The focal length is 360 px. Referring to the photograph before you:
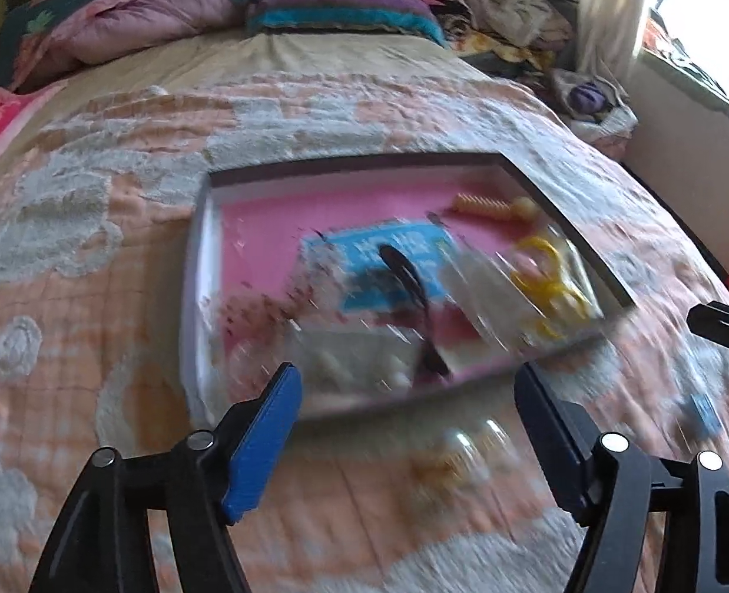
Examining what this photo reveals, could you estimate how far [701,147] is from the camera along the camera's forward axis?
37.09 inches

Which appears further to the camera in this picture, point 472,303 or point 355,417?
point 472,303

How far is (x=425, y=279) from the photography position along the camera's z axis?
0.269 meters

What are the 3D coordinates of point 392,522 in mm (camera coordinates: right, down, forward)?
(11, 118, 163)

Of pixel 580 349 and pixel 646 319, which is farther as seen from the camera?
pixel 646 319

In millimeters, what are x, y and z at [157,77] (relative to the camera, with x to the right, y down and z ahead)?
(-459, -451, 578)

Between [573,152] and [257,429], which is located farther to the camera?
[573,152]

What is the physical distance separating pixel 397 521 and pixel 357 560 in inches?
1.19

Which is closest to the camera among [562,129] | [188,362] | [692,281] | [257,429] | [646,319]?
[257,429]

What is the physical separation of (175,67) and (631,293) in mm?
935

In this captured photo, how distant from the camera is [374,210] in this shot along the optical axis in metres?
0.319

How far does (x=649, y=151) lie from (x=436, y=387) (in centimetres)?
180.2

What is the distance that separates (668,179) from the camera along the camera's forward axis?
3.814ft

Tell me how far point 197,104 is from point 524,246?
0.487 meters

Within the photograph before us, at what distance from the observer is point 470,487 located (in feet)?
0.584

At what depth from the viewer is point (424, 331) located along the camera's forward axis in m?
0.208

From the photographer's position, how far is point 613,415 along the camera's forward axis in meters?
0.205

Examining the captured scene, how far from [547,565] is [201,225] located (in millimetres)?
328

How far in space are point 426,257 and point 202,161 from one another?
0.867ft

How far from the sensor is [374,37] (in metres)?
0.857

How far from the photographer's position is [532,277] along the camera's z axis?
234 millimetres

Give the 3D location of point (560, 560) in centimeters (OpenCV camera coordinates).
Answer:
(10.9, 15.9, 14.8)

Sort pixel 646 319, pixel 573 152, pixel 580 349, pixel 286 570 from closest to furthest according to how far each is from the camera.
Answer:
pixel 286 570 < pixel 580 349 < pixel 646 319 < pixel 573 152
